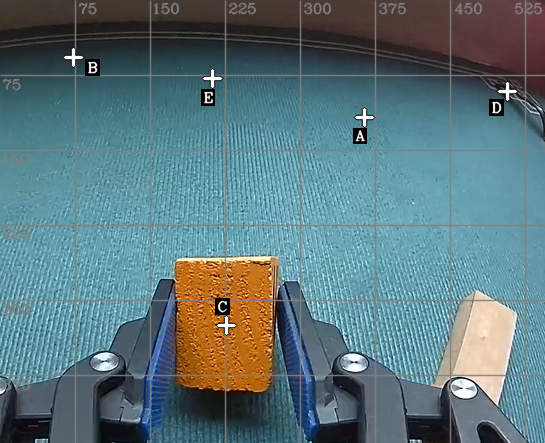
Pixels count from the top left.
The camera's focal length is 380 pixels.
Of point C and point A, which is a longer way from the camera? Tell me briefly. point A
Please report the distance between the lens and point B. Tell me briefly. 23.8cm from the camera.
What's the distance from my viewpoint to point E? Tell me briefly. 24.3cm.
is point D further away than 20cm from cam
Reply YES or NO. YES
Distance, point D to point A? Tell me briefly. Roughly 23.7cm in a straight line.
